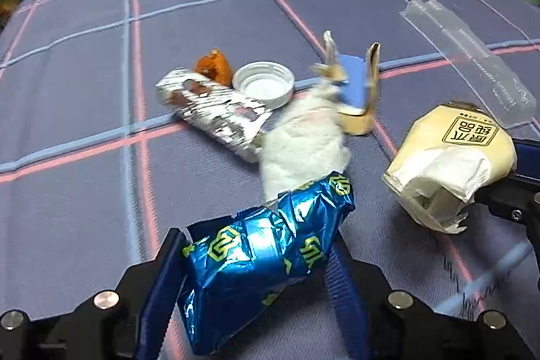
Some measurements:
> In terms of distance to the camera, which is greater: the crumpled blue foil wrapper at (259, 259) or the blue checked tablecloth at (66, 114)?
The blue checked tablecloth
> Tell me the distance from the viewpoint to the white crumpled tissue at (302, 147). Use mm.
158 mm
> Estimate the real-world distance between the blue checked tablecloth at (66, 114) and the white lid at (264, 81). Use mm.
151 mm
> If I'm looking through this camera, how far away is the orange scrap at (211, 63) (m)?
0.213 m
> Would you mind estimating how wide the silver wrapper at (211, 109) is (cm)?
3.0 cm
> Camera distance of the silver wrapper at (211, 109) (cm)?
17.9 cm
